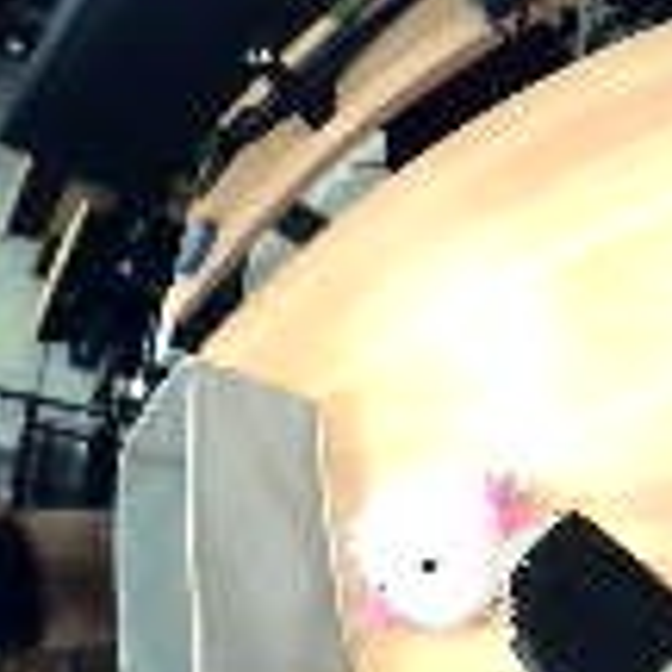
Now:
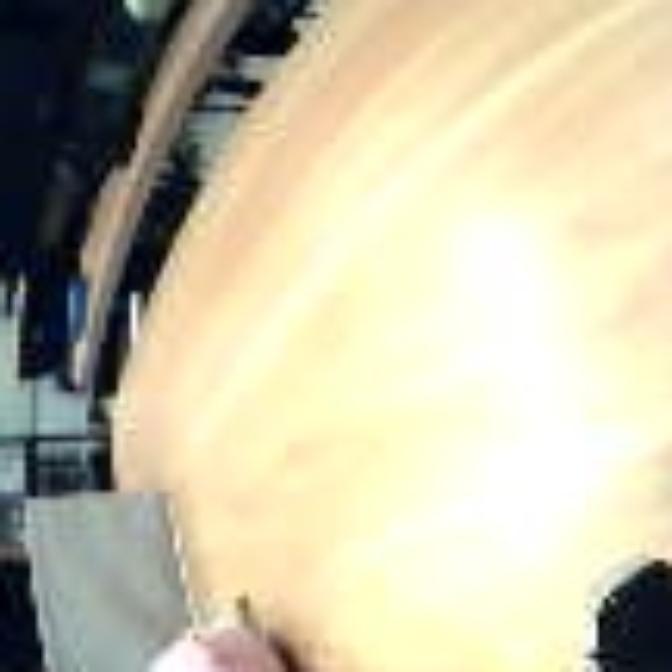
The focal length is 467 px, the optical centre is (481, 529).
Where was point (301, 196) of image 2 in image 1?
[564, 186]
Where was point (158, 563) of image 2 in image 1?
[301, 455]
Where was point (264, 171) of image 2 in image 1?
[511, 164]
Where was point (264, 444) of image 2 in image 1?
[502, 343]
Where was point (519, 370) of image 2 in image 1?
out of view
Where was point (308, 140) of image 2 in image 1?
[568, 153]
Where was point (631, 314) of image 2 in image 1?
out of view
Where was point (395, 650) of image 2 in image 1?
[644, 472]
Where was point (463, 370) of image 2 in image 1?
out of view
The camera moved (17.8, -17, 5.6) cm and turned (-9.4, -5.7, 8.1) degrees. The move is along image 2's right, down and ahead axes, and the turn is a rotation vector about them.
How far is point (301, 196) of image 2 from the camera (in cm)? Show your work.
Same point in image 1: (564, 186)
Lens distortion: too large to triangulate
Depth by eye ~ 25.2 cm
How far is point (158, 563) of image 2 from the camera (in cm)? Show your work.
Same point in image 1: (301, 455)
Lens distortion: too large to triangulate
Depth by eye ~ 42.8 cm
